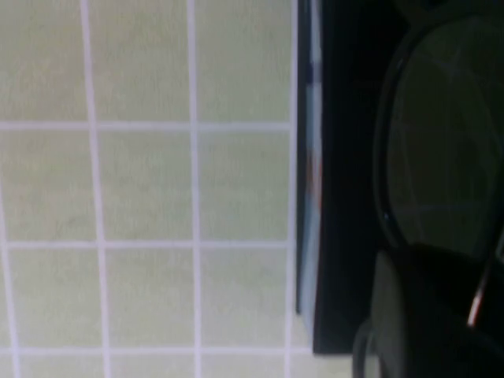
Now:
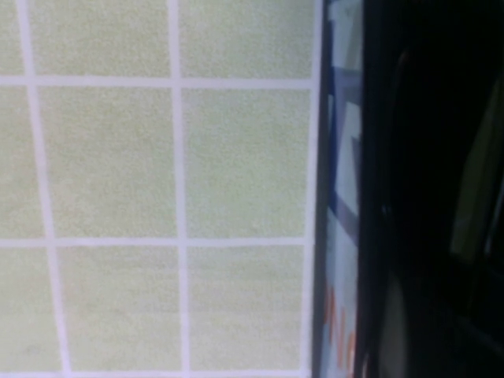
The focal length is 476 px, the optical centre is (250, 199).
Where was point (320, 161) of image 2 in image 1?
[302, 60]
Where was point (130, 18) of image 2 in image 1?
out of view
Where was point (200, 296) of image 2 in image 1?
[208, 175]
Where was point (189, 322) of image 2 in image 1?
[199, 198]
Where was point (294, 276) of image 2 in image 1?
[283, 159]
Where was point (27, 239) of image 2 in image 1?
[74, 124]
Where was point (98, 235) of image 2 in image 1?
[129, 121]
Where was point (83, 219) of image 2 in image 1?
[118, 108]
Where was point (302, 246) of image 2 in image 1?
[289, 133]
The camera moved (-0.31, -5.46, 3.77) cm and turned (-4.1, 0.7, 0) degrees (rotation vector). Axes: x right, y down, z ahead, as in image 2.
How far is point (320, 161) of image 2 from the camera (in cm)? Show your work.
Same point in image 1: (302, 60)
Lens distortion: small
With the camera's turn undone = (302, 60) rotated by (4.1, -0.7, 0) degrees = (297, 22)
Parallax in y = 22 − 161 = -139 px
Pixels from centre = 22 − 199 = -177 px
Depth = (focal length × move down − pixels from centre × move ahead) ÷ parallax = (476 × (-5.46) − (-177) × 3.77) ÷ (-139) = (-2598.96 − (-667.29)) ÷ (-139) = -1931.67 ÷ (-139) = 13.9 cm
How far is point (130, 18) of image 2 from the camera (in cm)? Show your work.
Same point in image 1: out of view, so can't triangulate
Estimated depth ≈ 12.9 cm
